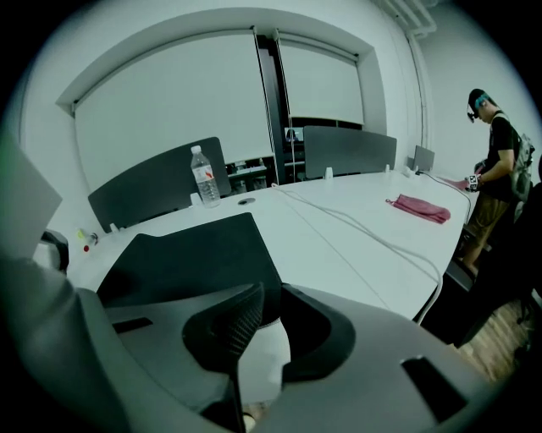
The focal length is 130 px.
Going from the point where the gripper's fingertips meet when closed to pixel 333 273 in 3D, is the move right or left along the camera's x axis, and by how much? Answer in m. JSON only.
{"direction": "right", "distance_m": 0.099}

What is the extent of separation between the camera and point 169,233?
0.33 meters

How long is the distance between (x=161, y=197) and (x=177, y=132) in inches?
13.74

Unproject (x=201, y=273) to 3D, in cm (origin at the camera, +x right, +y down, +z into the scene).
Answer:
(-11.5, 9.4, 19.3)

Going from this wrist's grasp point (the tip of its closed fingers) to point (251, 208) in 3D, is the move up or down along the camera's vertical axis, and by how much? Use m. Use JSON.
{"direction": "up", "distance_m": 0.085}

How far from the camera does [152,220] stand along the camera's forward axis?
467 millimetres

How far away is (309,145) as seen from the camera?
51.8 cm

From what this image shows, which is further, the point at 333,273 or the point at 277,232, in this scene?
the point at 277,232

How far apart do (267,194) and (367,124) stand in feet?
3.68

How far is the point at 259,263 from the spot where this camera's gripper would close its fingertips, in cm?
9.9

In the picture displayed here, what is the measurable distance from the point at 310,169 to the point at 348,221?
39.1 centimetres

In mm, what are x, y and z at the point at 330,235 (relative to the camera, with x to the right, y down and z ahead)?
(121, 34, 240)

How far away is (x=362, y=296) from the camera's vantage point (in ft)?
0.41

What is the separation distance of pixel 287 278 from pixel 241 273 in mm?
70

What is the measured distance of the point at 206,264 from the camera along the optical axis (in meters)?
0.21

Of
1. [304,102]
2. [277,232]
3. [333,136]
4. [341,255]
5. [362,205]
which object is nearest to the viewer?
[341,255]

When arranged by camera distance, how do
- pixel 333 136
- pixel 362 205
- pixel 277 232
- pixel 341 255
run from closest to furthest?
1. pixel 341 255
2. pixel 277 232
3. pixel 362 205
4. pixel 333 136

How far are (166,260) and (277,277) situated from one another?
23.9 centimetres

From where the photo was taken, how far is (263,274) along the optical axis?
0.597 feet

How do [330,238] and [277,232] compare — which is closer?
[330,238]

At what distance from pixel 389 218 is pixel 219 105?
0.83 metres

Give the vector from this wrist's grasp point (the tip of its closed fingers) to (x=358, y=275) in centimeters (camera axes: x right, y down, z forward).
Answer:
(13.5, 2.9, 4.8)

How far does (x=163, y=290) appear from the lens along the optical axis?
6.34 inches

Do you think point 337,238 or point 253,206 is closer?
point 337,238

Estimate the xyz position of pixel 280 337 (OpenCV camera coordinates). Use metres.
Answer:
(0.012, 0.126, 0.107)

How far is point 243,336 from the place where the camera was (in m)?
0.07

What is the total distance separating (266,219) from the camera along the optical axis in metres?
0.33
